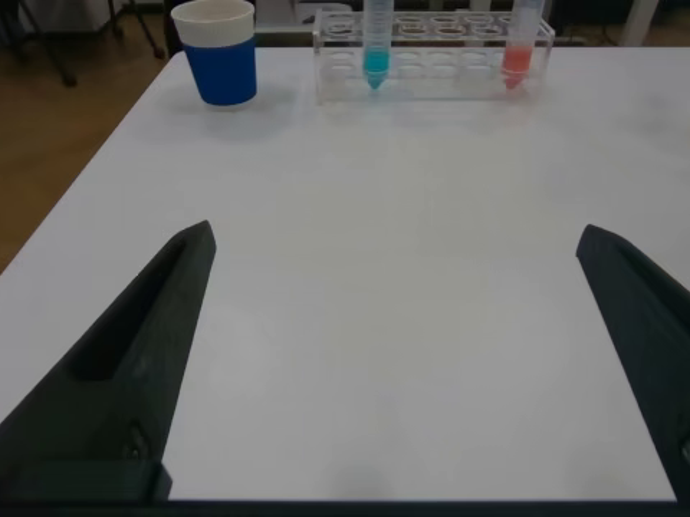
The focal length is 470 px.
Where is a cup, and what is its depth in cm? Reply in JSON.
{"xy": [213, 22], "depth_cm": 41.1}
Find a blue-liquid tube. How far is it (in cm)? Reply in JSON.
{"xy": [378, 48], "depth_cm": 46.7}
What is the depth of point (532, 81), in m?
0.525
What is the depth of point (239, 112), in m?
0.480
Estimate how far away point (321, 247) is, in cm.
33.1
